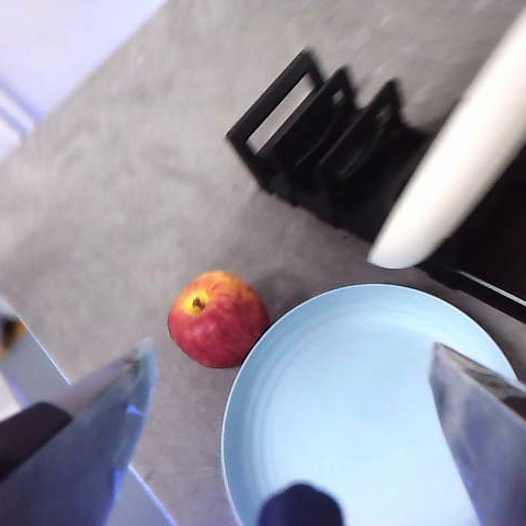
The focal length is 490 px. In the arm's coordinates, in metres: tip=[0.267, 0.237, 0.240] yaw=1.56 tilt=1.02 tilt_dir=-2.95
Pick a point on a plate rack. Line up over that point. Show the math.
Plate rack: at (340, 148)
Spot straight below the gripper: (401, 504)
Gap right in the picture ≈ -0.009 m
Gap up in the picture ≈ 0.242 m
Picture right, in the arm's axes = (cos(yaw), sin(yaw)) = (cos(1.56), sin(1.56)) = (0.011, 1.000)
Picture up, in the arm's axes = (-sin(yaw), cos(yaw)) = (-1.000, 0.011)
Move = gap right × picture right + gap up × picture up = -0.009 × (0.011, 1.000) + 0.242 × (-1.000, 0.011) = (-0.242, -0.006) m
New position = tip + move = (0.267, 0.237) + (-0.242, -0.006) = (0.025, 0.231) m
Distance to move = √((-0.242)² + (-0.006)²) = 0.242 m
Lined up before moving (within 0.02 m)? 0.242 ≥ 0.02, so no
